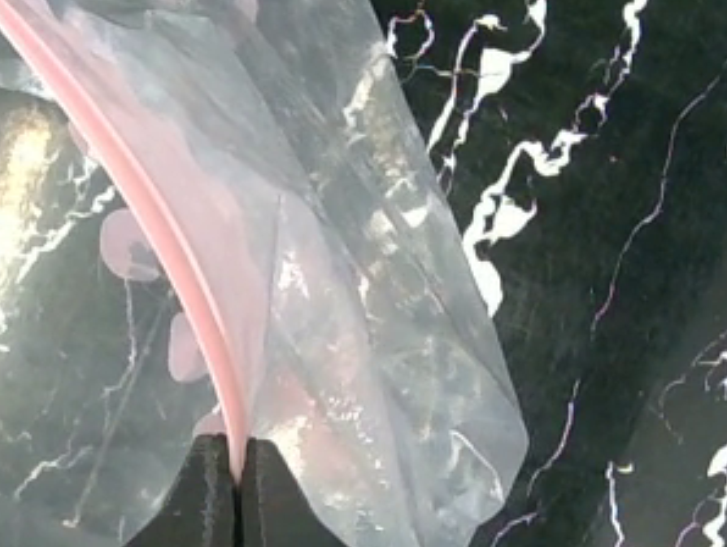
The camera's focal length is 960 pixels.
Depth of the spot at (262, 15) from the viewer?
0.40 m
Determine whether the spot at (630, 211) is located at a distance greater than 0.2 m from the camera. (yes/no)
yes
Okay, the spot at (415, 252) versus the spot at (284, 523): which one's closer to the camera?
the spot at (284, 523)
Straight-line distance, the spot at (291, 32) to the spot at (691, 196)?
0.18 m
